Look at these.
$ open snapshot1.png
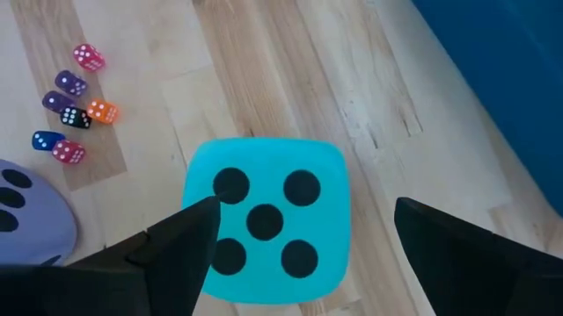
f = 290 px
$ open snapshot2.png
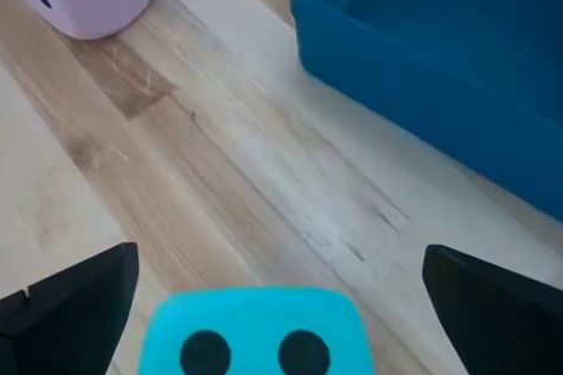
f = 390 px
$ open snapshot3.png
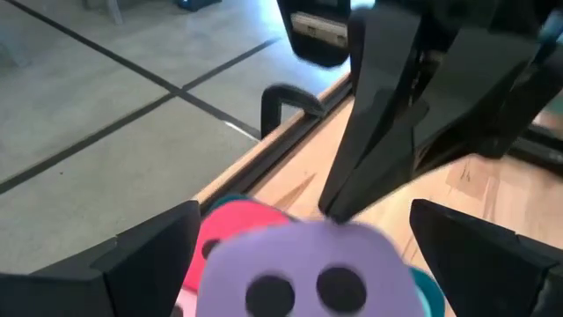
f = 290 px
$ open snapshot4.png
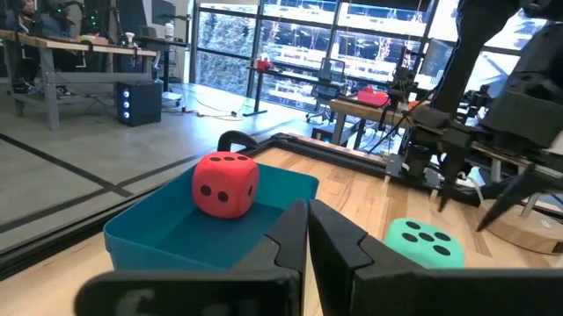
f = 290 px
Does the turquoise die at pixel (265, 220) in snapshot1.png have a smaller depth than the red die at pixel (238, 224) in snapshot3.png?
Yep
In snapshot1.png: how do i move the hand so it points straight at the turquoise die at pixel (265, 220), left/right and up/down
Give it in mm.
18mm left, then 16mm down
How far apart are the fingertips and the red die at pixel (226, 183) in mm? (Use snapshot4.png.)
302mm
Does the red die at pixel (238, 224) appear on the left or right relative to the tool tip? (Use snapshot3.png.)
Left
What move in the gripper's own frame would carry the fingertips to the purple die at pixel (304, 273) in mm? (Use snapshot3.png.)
3mm left, then 17mm down, then 15mm back
